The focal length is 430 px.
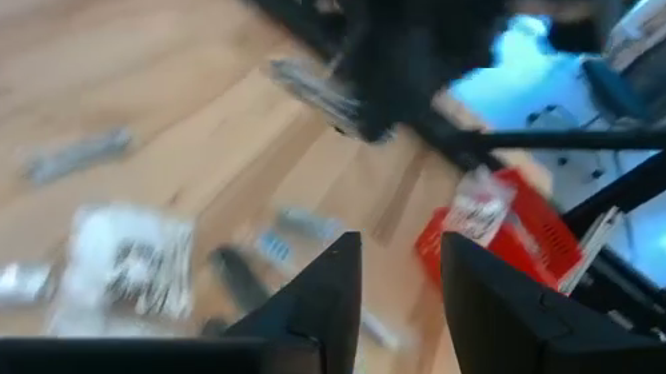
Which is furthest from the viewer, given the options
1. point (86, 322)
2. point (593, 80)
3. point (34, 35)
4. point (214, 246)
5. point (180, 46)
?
point (593, 80)

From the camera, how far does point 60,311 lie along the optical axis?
280 mm

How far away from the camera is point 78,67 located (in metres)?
0.409

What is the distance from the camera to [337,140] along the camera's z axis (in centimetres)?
52.6

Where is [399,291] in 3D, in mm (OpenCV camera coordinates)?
(68, 105, 436)

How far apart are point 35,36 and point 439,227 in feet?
1.382

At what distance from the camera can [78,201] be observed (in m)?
0.339

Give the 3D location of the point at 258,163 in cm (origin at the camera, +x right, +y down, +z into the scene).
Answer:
(-7.5, -2.4, 44.6)

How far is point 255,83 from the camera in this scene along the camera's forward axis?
20.30 inches

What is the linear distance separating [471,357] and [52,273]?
305 mm

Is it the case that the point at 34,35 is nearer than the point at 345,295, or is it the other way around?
the point at 345,295

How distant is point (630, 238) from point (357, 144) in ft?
9.820

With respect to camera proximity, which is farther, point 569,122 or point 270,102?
point 569,122

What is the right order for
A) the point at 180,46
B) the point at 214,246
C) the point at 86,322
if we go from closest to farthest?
the point at 86,322
the point at 214,246
the point at 180,46

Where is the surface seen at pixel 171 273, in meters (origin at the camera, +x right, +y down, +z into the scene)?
(-0.117, 0.062, 0.327)

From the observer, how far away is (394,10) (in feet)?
0.678

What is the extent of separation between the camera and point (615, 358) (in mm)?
42

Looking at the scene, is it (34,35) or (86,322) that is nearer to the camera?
(86,322)

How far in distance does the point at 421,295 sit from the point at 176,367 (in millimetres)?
435

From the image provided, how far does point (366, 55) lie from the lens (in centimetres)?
21.1

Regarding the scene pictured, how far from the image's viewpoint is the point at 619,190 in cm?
53.7

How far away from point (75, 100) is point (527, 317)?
0.421 m

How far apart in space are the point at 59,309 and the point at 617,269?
711 mm
